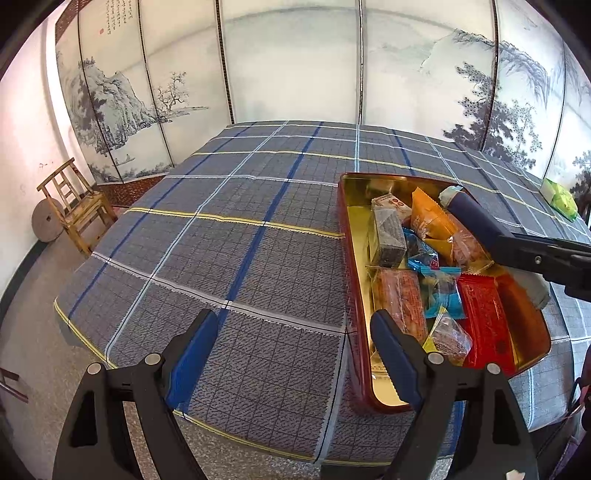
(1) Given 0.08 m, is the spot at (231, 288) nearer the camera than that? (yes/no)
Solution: No.
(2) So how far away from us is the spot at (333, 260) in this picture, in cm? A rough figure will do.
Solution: 22
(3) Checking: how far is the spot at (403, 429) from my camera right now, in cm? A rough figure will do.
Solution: 11
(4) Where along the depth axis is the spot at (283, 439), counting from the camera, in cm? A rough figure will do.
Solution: 11
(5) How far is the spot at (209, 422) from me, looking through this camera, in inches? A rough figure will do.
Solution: 5
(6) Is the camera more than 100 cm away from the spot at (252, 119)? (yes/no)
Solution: No.
